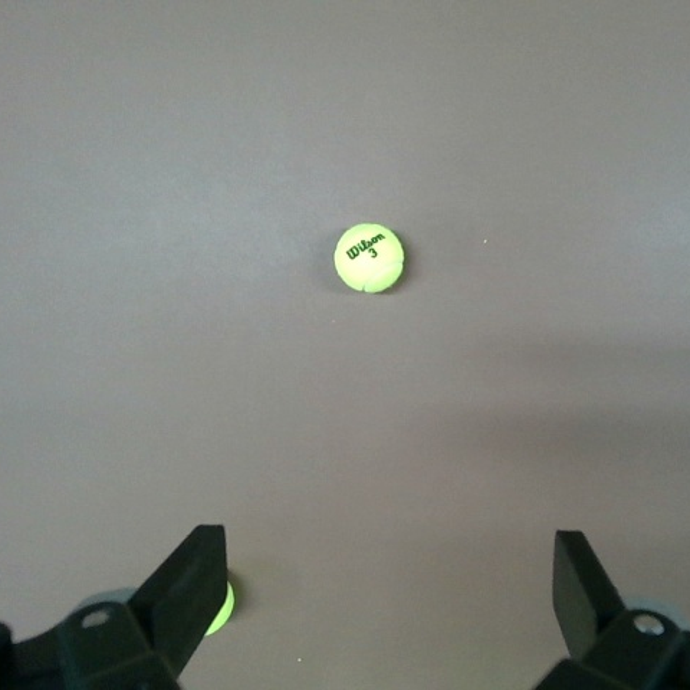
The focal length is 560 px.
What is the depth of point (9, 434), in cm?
61.7
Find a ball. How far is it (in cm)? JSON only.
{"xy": [368, 252], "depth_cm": 53.5}
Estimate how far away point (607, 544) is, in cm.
64.2
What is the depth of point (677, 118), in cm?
58.1
